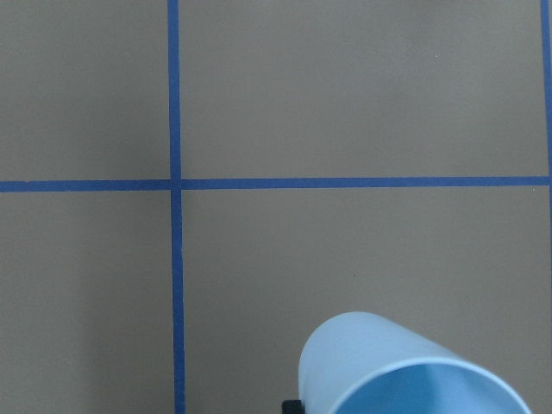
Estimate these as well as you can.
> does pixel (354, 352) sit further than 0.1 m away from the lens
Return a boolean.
True
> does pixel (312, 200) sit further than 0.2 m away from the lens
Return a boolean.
True
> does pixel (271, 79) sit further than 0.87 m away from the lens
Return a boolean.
False
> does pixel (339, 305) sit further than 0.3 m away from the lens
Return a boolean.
True
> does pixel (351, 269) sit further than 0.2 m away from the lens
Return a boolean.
True
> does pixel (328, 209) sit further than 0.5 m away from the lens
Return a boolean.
False
